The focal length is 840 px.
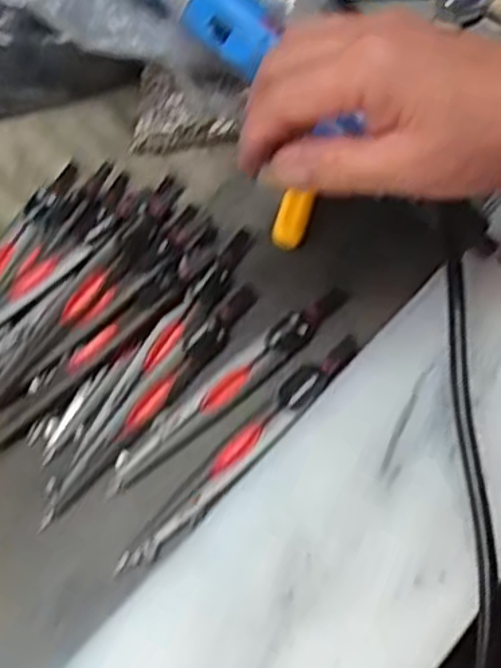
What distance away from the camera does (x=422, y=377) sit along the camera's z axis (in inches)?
14.15

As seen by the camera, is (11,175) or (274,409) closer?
(274,409)

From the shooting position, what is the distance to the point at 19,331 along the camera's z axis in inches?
14.60

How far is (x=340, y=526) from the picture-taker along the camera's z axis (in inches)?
13.28

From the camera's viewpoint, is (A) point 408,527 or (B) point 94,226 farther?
(B) point 94,226

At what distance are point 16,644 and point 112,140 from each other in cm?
25.3

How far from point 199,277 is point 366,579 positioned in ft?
0.480

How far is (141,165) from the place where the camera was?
0.445 metres

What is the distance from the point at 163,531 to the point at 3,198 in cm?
20.1

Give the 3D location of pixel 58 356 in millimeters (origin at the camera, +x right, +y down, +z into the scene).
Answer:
(-86, 10, 376)

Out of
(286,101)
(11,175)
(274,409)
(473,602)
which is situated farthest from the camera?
(11,175)

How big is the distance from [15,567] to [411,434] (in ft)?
0.545

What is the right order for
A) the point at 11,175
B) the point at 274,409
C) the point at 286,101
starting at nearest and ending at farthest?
the point at 286,101 < the point at 274,409 < the point at 11,175

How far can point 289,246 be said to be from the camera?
0.405m

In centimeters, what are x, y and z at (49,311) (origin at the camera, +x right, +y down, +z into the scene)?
(-9.0, -1.1, 37.3)

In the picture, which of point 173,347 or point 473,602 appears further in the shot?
point 173,347

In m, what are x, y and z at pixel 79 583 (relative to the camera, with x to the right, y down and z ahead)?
(-0.066, 0.095, 0.339)

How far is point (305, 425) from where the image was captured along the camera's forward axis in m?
0.353

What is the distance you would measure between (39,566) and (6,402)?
0.243 ft

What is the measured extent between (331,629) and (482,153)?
0.584 ft

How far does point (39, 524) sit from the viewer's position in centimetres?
35.3

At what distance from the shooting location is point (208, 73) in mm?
423

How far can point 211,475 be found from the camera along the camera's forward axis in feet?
1.156
